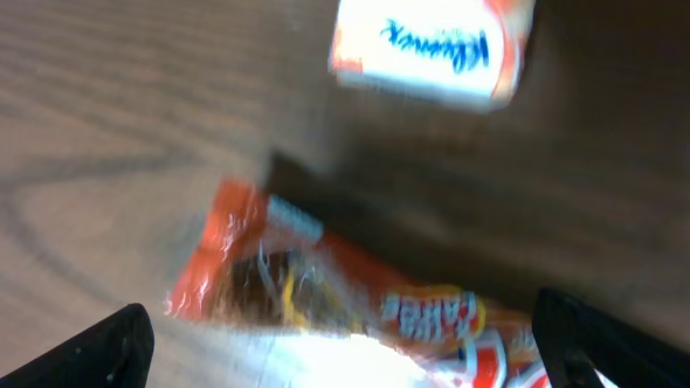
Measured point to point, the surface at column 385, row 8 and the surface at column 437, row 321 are 9.1 centimetres apart.
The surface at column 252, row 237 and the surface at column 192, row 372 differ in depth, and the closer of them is the surface at column 252, row 237.
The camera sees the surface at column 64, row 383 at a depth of 6.3 centimetres.
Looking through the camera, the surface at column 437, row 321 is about 11.4 centimetres away.
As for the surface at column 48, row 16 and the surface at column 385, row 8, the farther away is the surface at column 48, row 16.
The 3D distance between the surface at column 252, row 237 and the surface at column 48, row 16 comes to 14.2 centimetres.
